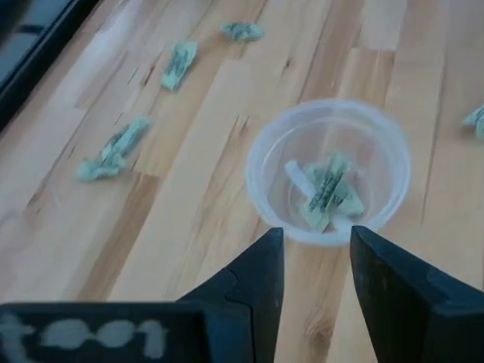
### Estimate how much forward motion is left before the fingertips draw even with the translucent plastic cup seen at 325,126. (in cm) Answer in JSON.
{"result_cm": 15.0}

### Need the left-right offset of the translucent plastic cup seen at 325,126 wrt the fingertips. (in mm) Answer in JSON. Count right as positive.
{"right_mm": 15}

